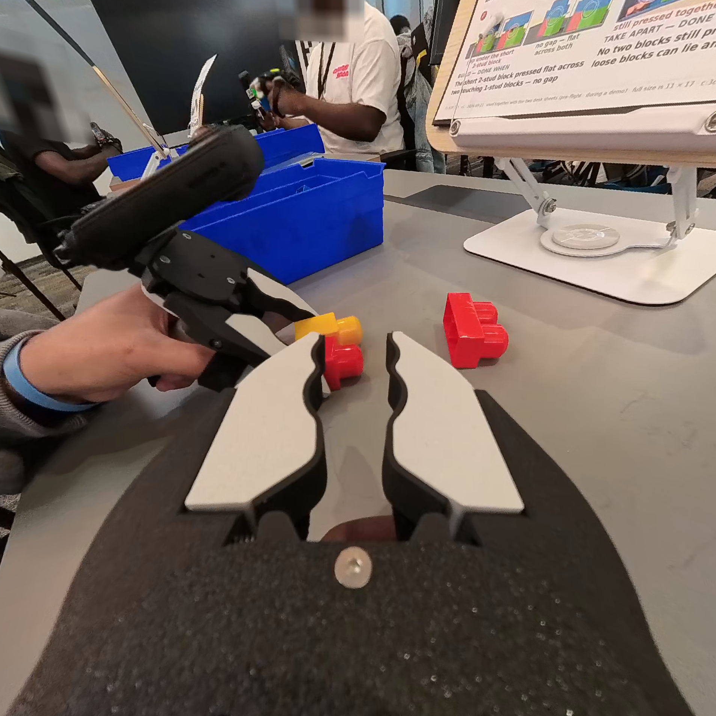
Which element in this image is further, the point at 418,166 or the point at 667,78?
the point at 418,166

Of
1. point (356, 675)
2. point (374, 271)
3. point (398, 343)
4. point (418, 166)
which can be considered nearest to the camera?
point (356, 675)

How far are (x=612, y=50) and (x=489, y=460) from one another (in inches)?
12.13

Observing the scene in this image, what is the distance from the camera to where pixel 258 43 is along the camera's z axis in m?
3.01

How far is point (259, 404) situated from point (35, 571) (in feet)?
0.73

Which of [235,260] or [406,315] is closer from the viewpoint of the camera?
[235,260]

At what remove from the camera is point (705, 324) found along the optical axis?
230 millimetres

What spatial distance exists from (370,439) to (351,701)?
0.17 metres

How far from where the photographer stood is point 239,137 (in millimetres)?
150

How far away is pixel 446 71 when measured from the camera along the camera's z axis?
32.1 cm

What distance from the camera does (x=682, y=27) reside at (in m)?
0.18

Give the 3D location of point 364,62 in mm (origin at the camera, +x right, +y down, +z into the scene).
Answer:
(23, -1023, 1045)

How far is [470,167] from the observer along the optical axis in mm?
3082

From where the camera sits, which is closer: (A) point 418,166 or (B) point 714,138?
(B) point 714,138

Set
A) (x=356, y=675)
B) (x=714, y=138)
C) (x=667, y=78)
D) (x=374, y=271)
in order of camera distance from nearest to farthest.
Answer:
(x=356, y=675)
(x=714, y=138)
(x=667, y=78)
(x=374, y=271)

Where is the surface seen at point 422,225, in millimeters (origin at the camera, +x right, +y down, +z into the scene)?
(104, -213, 485)

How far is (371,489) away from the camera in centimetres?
18.3

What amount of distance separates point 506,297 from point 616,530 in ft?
0.70

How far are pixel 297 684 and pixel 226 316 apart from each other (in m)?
0.19

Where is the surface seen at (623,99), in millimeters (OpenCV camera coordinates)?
(178, -174, 203)

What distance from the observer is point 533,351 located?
24.0 centimetres

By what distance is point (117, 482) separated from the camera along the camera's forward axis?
0.22m

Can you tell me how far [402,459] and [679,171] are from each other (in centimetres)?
30.3
